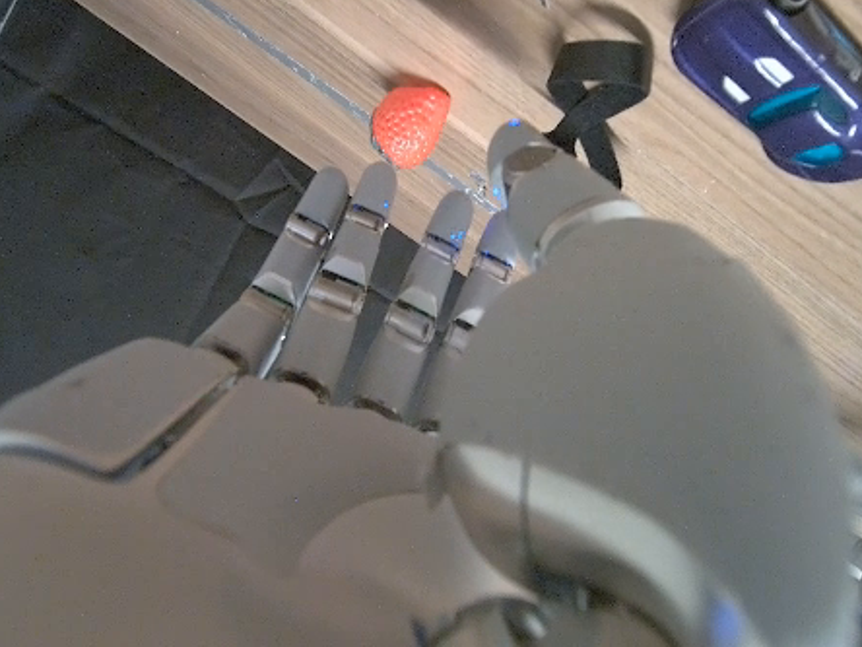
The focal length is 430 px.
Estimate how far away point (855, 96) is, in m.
0.109
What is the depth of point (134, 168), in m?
0.565
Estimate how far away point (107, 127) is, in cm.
55.9
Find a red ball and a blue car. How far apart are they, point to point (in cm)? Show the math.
Red ball: at (410, 119), depth ≈ 23.3 cm
Blue car: at (800, 76), depth ≈ 11.1 cm
Difference in the image plane ≈ 10.5 cm
Depth difference = 23.3 − 11.1 = 12.2 cm
Distance = √(difference in the image plane² + depth difference²) = √(10.5² + 12.2²) = 16.1 cm
